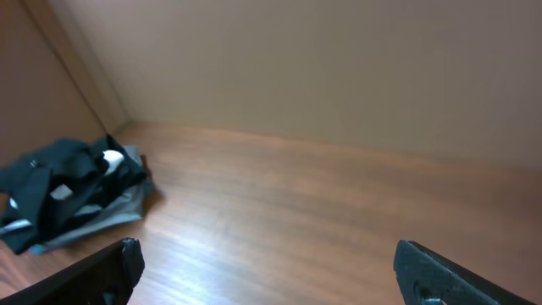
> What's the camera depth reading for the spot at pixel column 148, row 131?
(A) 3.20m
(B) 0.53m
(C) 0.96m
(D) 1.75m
(C)
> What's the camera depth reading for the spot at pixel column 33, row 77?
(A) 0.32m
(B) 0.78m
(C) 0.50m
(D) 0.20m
(B)
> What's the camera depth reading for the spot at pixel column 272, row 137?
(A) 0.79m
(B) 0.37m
(A)
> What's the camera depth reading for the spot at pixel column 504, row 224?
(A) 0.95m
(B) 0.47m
(B)
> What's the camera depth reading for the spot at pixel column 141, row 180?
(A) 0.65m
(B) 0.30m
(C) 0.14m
(A)
